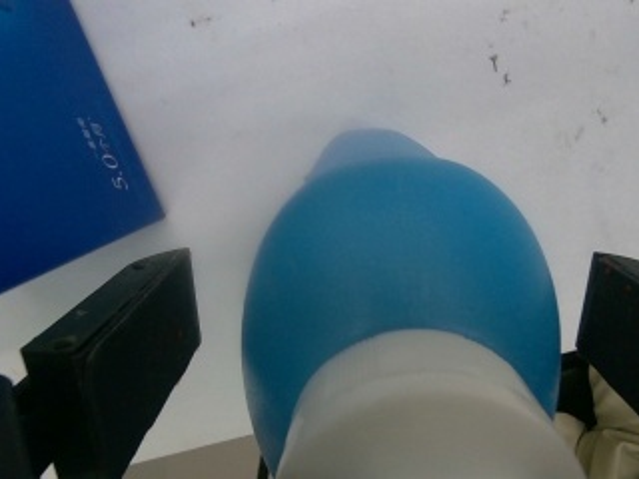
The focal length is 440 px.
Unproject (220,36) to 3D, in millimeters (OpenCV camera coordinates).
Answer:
(-46, -95, 206)

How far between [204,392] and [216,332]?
0.128 feet

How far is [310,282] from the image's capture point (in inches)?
2.56

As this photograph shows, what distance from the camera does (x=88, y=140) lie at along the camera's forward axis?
187 millimetres

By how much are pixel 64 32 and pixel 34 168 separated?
0.250 ft

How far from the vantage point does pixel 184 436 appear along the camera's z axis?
26.0 cm

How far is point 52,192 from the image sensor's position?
160 millimetres

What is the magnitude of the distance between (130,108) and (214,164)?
0.157 ft

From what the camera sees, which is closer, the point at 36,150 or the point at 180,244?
the point at 36,150

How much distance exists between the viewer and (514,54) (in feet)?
0.655

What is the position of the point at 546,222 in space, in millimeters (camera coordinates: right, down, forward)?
(117, -9, 217)

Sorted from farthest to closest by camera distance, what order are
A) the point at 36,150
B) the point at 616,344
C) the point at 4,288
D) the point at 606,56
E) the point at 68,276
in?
the point at 68,276 > the point at 606,56 > the point at 36,150 > the point at 4,288 > the point at 616,344

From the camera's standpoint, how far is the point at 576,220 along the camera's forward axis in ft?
0.706

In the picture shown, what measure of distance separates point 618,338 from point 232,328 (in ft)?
0.634

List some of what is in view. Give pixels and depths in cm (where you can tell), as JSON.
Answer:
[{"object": "box", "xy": [10, 150], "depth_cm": 14.7}, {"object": "bottle", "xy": [400, 270]}]

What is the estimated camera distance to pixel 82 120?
0.186 metres

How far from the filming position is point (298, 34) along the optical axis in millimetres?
204

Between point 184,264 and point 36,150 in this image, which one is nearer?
point 184,264
